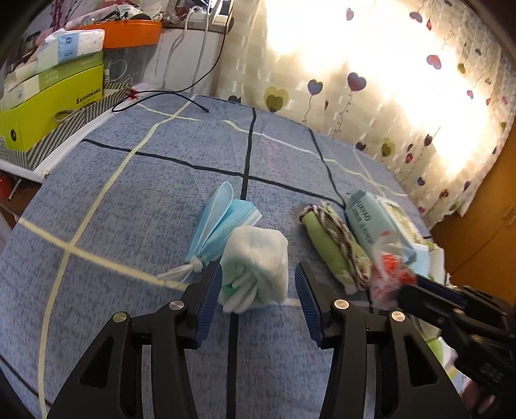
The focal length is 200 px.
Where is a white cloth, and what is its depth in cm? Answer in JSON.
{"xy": [255, 258], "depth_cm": 13.4}
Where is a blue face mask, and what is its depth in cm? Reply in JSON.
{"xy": [224, 213], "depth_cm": 17.8}
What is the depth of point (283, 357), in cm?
13.3
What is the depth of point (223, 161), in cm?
27.0
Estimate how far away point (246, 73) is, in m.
0.43
